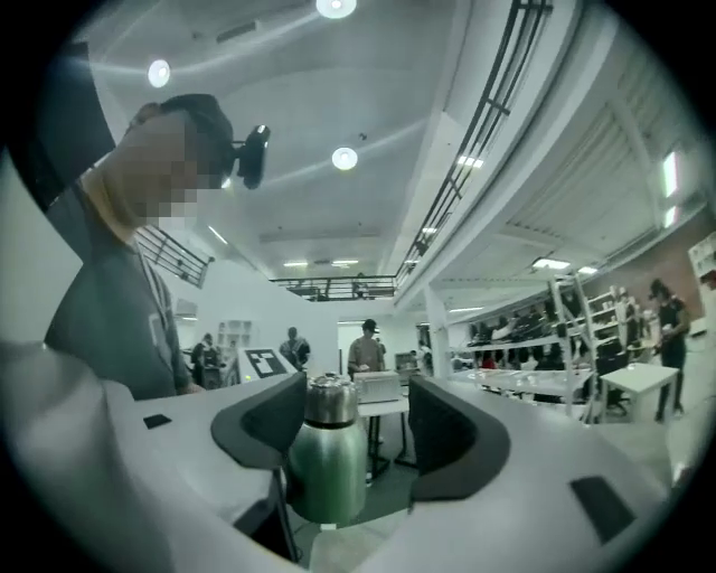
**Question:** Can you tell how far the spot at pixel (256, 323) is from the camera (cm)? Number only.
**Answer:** 360.7

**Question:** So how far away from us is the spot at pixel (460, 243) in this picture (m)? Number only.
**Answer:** 1.969

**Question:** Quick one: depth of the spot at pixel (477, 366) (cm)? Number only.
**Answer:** 242.4

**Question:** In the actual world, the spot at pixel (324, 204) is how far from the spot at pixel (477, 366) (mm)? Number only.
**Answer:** 5522

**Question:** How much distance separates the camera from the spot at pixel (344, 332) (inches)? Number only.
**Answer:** 247.6

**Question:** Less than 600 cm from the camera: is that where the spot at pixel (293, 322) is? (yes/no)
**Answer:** Yes

